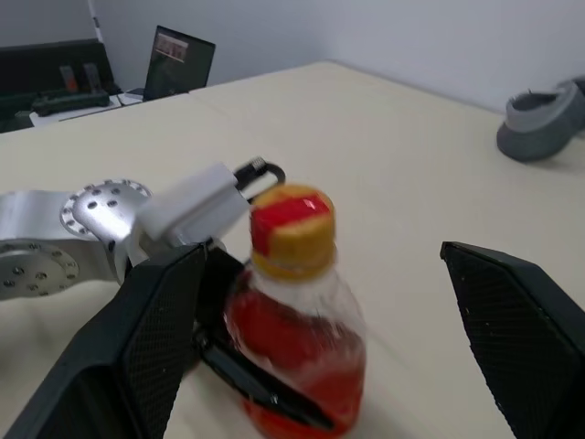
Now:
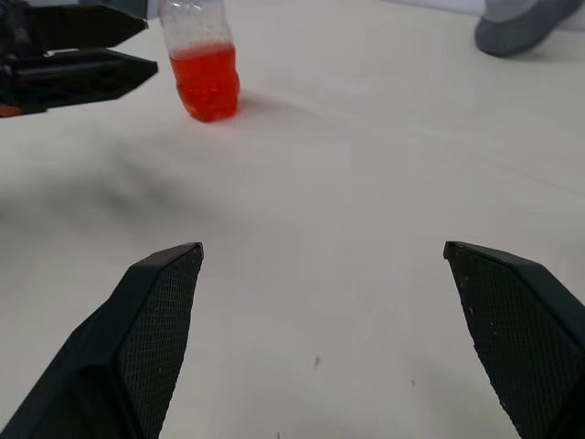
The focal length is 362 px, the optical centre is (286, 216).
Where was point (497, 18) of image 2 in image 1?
[517, 129]
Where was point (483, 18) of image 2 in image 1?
[505, 125]
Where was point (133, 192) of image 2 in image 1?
hidden
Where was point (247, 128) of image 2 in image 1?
hidden
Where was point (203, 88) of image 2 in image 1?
hidden
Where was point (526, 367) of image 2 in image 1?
on the gripper
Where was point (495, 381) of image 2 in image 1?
on the gripper
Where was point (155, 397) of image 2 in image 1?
on the gripper
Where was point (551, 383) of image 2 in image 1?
on the gripper
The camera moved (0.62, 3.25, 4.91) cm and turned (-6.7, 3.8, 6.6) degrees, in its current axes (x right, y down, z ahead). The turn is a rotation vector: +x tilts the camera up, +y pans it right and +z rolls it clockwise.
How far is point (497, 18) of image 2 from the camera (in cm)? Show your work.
In image 1: (517, 129)
Lens distortion: small
With the camera's turn undone = (517, 129) rotated by (6.7, -3.8, -6.6) degrees = (479, 62)
Parallax in y = 62 - 18 = 44 px
Pixels from centre = 62 - 216 = -154 px
Depth = (focal length * move down - pixels from centre * move ahead) / parallax = (362 * 3.25 - (-154) * 4.91) / 44 = (1176.5 - (-756.14)) / 44 = 1932.64 / 44 = 43.9 cm
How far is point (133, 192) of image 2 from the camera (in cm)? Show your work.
In image 1: hidden, so can't triangulate
Depth by eye ≈ 30.5 cm
